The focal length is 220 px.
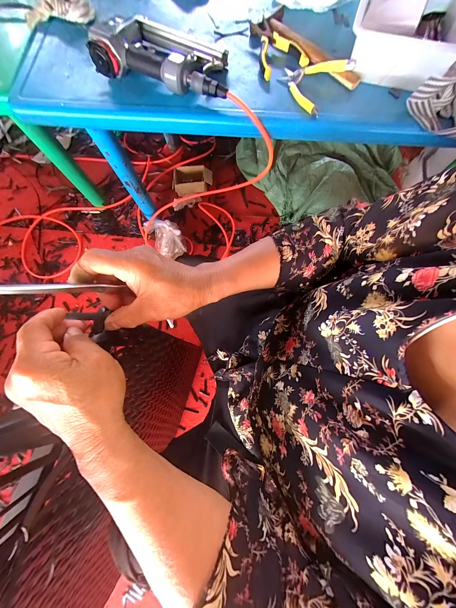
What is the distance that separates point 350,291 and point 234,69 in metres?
0.608

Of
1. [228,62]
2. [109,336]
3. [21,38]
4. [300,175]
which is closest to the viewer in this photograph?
[109,336]

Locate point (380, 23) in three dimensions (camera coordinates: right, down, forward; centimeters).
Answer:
(31.6, -58.1, 45.5)

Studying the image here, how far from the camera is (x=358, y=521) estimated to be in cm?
14.9

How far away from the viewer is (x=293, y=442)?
20.9 centimetres

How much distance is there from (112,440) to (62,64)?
78.4cm

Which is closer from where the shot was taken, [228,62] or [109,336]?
[109,336]

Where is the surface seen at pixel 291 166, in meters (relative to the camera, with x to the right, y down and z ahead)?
(0.275, -0.591, 0.943)

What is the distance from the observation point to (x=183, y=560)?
15.5 cm

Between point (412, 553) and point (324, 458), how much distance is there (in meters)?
0.060

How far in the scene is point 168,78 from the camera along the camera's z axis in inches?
17.62

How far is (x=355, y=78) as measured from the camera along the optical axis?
17.39 inches

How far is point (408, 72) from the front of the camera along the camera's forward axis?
1.402ft

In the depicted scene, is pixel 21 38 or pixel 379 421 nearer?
pixel 379 421

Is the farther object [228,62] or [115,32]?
[228,62]

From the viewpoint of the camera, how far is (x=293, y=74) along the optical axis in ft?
1.549

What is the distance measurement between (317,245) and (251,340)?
0.588 feet

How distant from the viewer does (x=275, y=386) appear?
9.61 inches

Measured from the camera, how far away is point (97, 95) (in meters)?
0.483

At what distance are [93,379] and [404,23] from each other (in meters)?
0.872

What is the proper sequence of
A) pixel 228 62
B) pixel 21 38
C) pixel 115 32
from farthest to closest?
1. pixel 21 38
2. pixel 228 62
3. pixel 115 32

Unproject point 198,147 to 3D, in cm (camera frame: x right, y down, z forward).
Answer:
(-14.7, -77.4, 108.3)

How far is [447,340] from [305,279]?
0.147 metres
